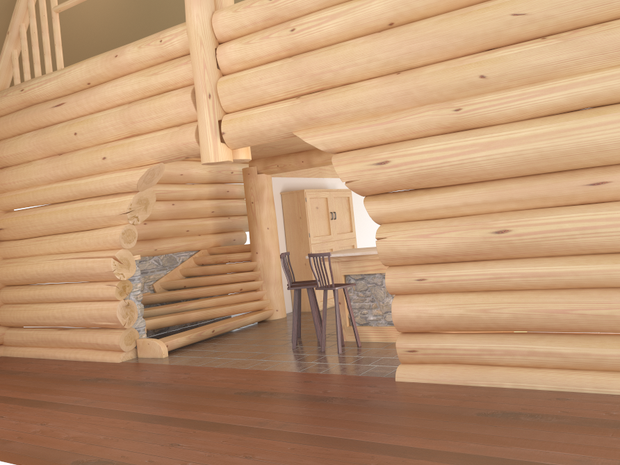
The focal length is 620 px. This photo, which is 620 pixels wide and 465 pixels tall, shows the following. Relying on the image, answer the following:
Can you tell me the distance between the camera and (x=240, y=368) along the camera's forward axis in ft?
25.6

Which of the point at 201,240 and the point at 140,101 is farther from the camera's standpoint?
the point at 201,240

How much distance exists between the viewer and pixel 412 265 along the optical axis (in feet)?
21.1

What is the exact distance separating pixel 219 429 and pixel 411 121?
137 inches

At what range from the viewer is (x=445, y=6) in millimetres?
6055

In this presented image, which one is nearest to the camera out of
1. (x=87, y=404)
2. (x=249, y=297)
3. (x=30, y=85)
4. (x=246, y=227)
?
(x=87, y=404)

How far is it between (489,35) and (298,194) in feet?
22.3

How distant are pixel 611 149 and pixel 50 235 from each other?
8424 mm

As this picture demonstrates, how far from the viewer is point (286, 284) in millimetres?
12322

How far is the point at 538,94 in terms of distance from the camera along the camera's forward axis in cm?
549

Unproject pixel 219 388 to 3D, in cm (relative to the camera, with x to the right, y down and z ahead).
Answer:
(-99, 172, 685)

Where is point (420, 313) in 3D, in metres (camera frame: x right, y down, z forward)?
(1.12, 0.82, 6.24)

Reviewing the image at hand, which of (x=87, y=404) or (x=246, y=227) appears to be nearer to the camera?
(x=87, y=404)

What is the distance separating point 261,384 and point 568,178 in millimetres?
3829

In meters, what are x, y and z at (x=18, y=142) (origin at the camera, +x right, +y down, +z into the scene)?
(-4.74, -1.46, 10.14)

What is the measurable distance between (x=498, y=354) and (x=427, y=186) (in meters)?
1.79

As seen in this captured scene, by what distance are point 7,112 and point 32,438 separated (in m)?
6.70

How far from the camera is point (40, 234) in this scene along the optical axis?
10223 millimetres

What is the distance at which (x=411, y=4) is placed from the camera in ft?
20.3

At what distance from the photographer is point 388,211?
6.49 metres

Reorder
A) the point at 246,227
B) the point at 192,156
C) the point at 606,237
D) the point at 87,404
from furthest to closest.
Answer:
the point at 246,227 > the point at 192,156 > the point at 87,404 > the point at 606,237

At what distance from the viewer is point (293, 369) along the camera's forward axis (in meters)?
7.40
